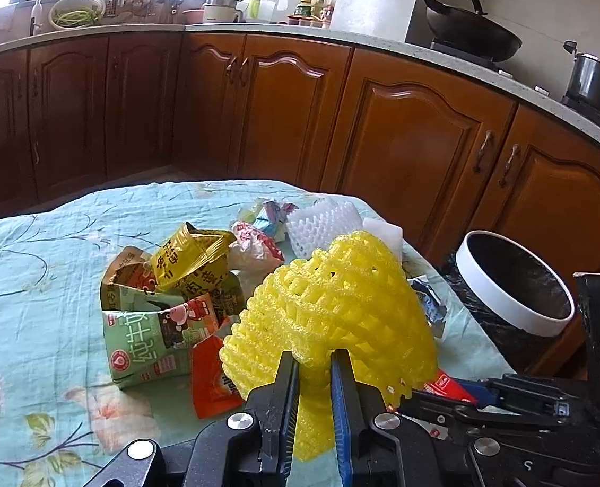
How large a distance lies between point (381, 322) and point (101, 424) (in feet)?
0.621

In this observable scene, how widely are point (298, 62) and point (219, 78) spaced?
41.0 cm

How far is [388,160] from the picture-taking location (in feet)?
2.772

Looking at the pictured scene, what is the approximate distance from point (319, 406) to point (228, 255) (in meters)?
0.180

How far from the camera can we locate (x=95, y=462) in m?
0.137

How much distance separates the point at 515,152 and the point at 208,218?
0.664 m

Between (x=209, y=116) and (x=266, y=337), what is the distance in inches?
52.48

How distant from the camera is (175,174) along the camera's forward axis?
153.5cm

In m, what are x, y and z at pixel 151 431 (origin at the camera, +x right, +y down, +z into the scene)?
(-0.097, 0.117, 0.168)

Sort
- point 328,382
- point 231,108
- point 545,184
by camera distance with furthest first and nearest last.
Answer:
point 231,108
point 545,184
point 328,382

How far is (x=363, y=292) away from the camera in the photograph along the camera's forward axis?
116 millimetres

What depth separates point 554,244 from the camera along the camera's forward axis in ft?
1.991

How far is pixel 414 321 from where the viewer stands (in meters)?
0.120

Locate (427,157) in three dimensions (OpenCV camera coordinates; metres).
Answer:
(0.320, -0.225, 0.767)

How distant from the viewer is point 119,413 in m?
0.172

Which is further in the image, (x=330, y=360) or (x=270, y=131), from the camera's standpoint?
(x=270, y=131)

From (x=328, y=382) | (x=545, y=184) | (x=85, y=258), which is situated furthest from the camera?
(x=545, y=184)

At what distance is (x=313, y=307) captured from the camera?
0.383 ft

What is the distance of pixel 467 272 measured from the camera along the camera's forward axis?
1.234ft

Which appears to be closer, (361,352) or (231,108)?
(361,352)

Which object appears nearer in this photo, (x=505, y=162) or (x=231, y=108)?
(x=505, y=162)

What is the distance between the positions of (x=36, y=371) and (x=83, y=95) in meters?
1.319

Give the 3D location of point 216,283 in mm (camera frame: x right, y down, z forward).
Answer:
(-64, 30, 245)
